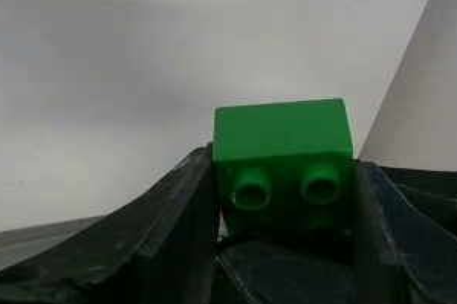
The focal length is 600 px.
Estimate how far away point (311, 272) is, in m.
0.142
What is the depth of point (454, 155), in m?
0.774
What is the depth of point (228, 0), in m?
0.444
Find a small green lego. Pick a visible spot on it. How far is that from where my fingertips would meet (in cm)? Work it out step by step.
Where the fingertips would meet: at (284, 167), depth ≈ 14.9 cm
Small green lego: at (283, 155), depth ≈ 13.3 cm
Ahead = object depth − fingertip depth = 13.3 − 14.9 = -1.6 cm
Right of the fingertips ≈ 0.0 cm
Down from the fingertips ≈ -0.4 cm
Distance = √(ahead² + right² + down²) = √((-1.6)² + 0.0² + (-0.4)²) = 1.6 cm
